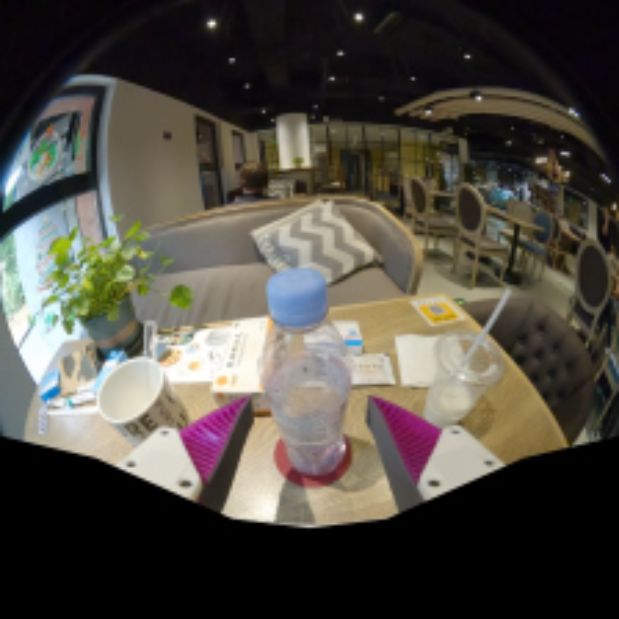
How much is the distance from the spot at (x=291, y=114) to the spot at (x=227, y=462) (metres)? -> ~5.3 meters.
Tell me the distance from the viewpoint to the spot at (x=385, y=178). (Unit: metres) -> ~5.2 meters.
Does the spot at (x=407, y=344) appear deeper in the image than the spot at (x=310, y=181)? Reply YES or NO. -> NO.
